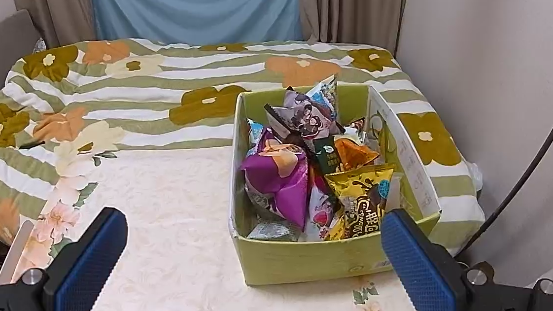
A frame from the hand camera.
From the camera, how far is the green box at [268, 261]? [meters] No need to be exact.
About 0.30 meters from the camera.
width of the purple bag at [276, 172]? [meters] No need to be exact.
Maybe 0.08 meters.
What's the distance to the purple bag at [276, 172] from the camera position? [meters] No need to be exact.
Close to 0.34 meters.
Distance from the purple bag at [276, 172] to the green box at [268, 261]? [meters] No need to be exact.
About 0.10 meters, straight-line.
